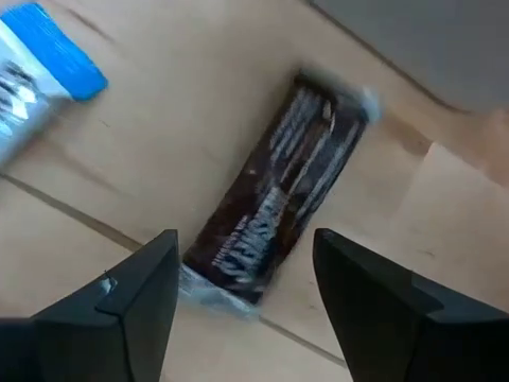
- If the gripper has to get closer to the dark brown bar, which way should it move vertically in the image, down or up?
- up
- If we want the gripper closer to the dark brown bar, do we nudge it right or left?
- right
